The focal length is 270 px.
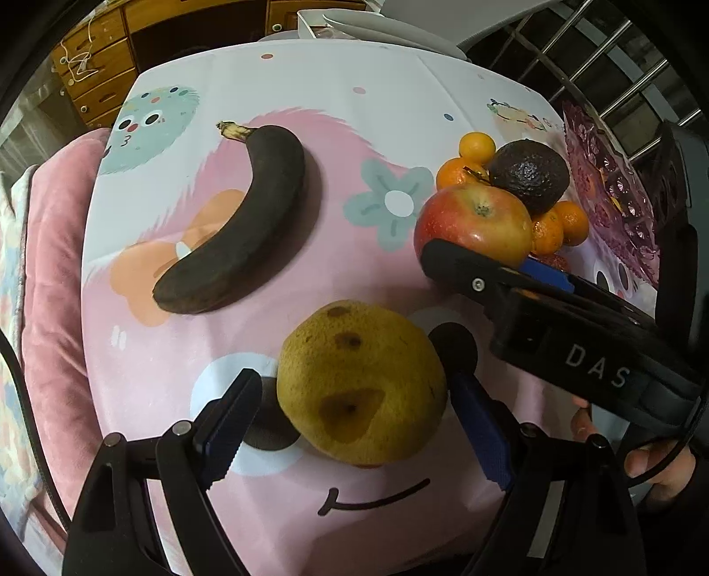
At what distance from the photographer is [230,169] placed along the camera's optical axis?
15.3 centimetres

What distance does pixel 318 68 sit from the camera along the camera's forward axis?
0.634ft

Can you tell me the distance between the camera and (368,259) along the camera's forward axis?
0.522ft

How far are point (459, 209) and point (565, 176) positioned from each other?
115 mm

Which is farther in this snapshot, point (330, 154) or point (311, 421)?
point (330, 154)

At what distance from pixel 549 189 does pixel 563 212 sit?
0.063 m

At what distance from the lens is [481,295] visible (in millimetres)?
104

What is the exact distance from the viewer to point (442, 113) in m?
0.211

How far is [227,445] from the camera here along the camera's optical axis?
78 mm

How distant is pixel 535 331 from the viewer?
0.065 m

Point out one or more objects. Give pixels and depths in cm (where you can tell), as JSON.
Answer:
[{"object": "counter", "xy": [355, 89], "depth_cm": 19.4}, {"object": "yellow-brown bruised fruit", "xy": [361, 383], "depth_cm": 8.9}, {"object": "purple dish", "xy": [616, 195]}, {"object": "blackened banana", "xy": [239, 222], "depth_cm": 12.2}]

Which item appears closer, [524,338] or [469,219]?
[524,338]

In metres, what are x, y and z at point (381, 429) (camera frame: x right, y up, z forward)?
(0.010, -0.045, 0.088)

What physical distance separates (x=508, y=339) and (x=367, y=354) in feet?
0.149

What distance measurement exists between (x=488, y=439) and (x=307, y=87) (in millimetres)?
273

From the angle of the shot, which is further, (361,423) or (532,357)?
(361,423)

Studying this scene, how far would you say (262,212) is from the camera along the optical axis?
125 millimetres

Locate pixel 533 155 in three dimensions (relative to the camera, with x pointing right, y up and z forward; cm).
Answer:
(11.8, 9.5, 13.0)
